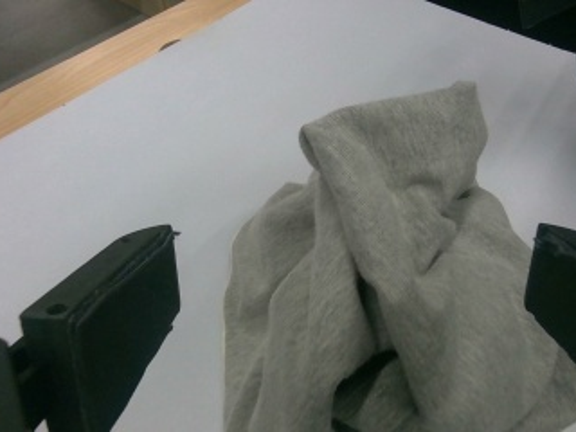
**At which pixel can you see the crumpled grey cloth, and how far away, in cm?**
(387,288), 10.7 centimeters

